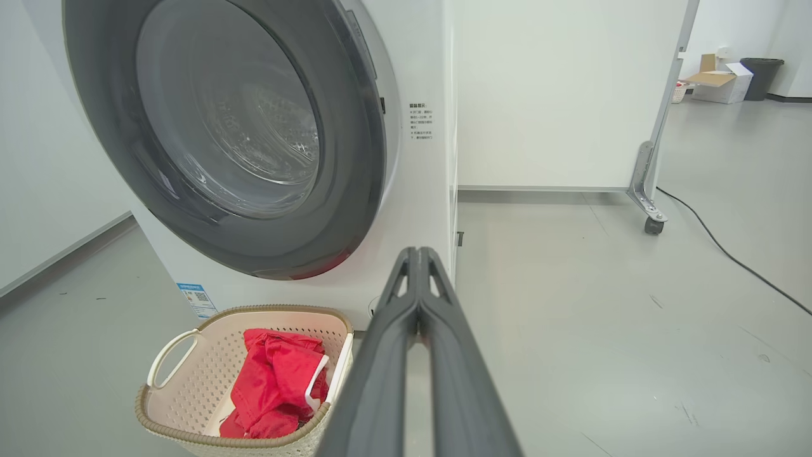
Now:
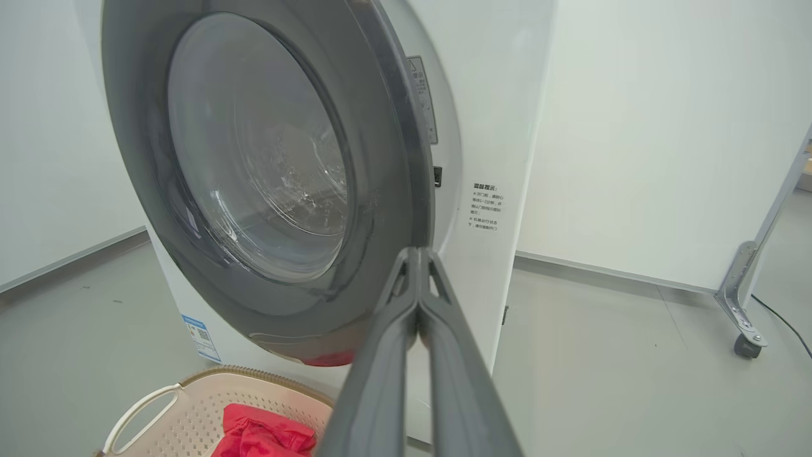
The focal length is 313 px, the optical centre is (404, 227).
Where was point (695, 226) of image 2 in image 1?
[603, 136]
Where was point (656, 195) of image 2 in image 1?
[568, 115]
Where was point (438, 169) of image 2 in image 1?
[382, 99]
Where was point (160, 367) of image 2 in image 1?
[165, 339]
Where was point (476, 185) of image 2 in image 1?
[411, 105]
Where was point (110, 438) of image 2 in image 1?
[150, 375]
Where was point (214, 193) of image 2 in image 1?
[188, 155]
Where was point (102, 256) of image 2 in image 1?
[67, 264]
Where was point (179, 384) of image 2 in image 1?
[196, 329]
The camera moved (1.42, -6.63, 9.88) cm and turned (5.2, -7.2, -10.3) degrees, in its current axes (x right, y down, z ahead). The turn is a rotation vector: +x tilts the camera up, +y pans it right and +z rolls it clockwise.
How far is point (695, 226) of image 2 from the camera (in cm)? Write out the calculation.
Match in image 1: (603, 136)
Lens distortion: too large to triangulate
Depth ~ 72.9 cm
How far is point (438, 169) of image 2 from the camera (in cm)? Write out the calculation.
Match in image 1: (382, 99)
Lens distortion: small
Corrected for the turn = (382, 99) rotated by (-5.2, 7.2, 10.3) degrees = (441, 132)
Parallax in y = 132 - 169 = -37 px
Pixels from centre = 132 - 227 = -95 px
Depth = (focal length * move down - pixels from centre * move ahead) / parallax = (313 * (-6.63) - (-95) * 9.88) / (-37) = (-2075.19 - (-938.6)) / (-37) = -1136.59 / (-37) = 30.7 cm
